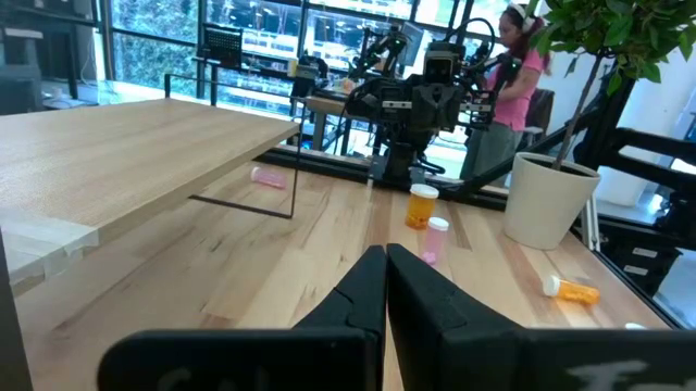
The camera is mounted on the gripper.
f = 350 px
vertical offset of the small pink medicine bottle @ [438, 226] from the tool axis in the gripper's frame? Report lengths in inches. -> down: 5.4 in
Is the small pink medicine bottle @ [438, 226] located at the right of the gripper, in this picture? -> yep
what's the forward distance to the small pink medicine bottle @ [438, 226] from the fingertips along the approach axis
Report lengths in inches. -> roughly 12.9 in
